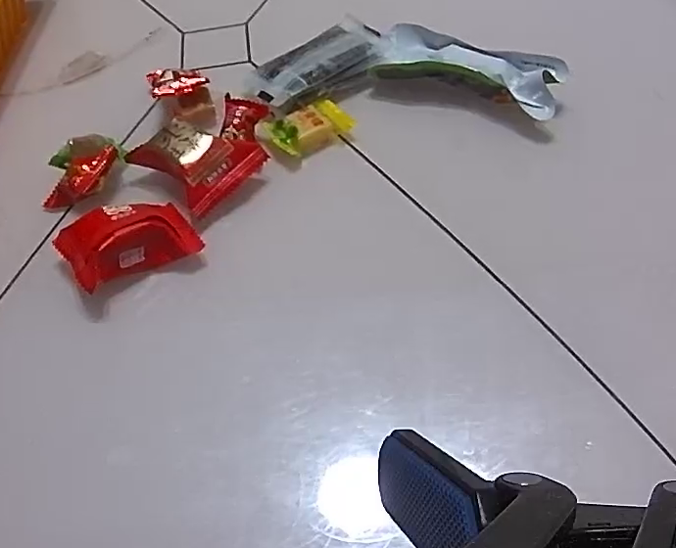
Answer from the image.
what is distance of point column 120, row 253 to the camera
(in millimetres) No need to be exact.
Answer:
approximately 343 mm
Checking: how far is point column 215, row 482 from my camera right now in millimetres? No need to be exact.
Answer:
approximately 294 mm
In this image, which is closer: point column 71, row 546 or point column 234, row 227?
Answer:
point column 71, row 546
